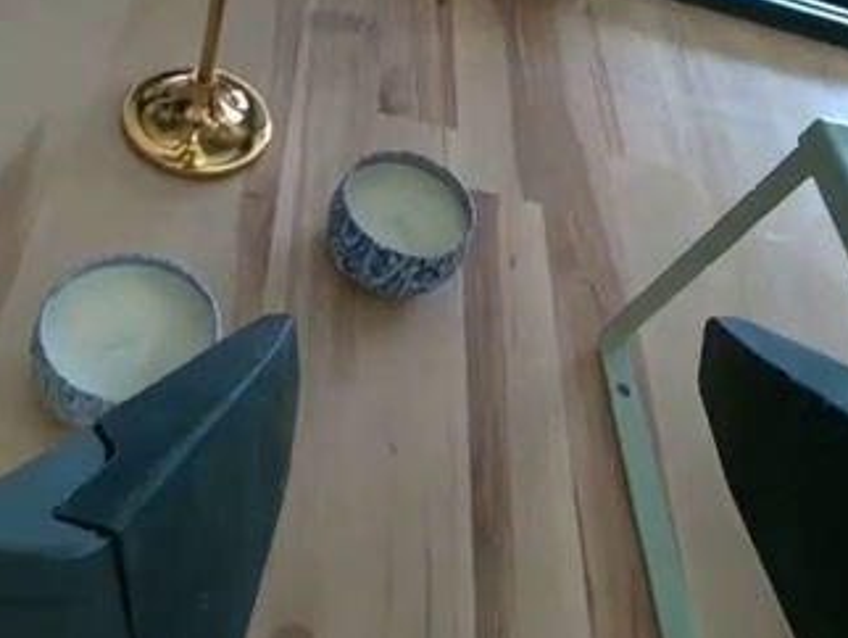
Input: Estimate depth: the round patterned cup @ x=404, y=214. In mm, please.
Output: approximately 361 millimetres
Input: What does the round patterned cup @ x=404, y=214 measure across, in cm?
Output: approximately 5.8 centimetres
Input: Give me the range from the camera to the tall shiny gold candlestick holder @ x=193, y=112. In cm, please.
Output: approximately 38.1 centimetres
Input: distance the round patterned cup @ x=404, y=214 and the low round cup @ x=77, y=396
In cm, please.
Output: approximately 14.8 centimetres
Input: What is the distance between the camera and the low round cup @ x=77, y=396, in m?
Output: approximately 0.269 metres
